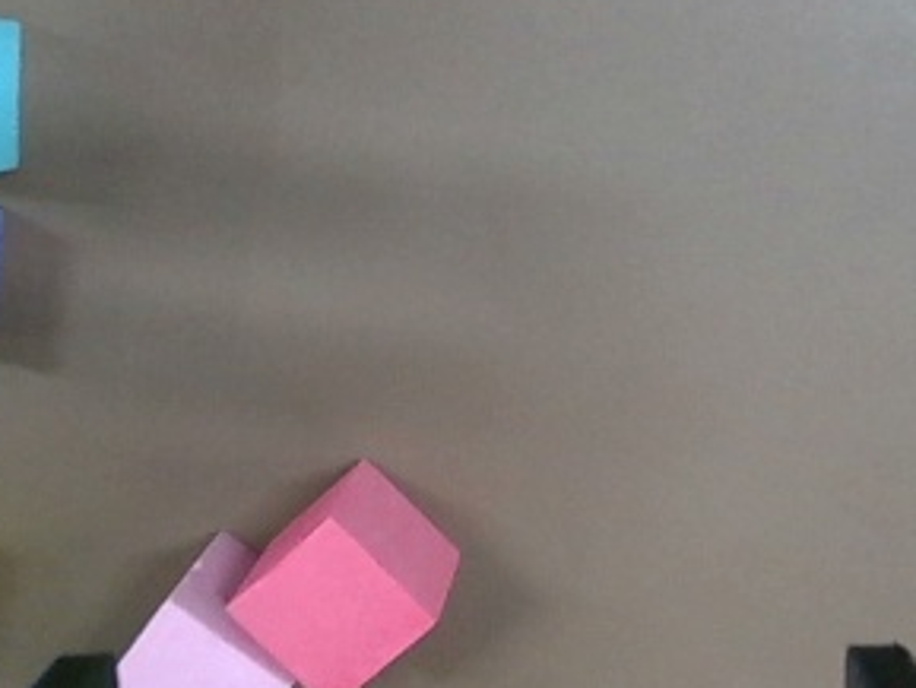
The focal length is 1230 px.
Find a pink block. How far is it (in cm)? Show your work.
Position in the image: (353, 578)
Edges: (277, 661), (423, 515)
Apparent size = √((423 - 277)² + (661 - 515)²) = 206 px
Physical size ≈ 8.0 cm
Depth = focal length × physical size / apparent size = 1230 × 8.0 / 206 = 47.8 cm
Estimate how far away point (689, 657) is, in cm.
52.6
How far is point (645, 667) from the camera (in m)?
0.529
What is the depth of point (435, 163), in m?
0.496
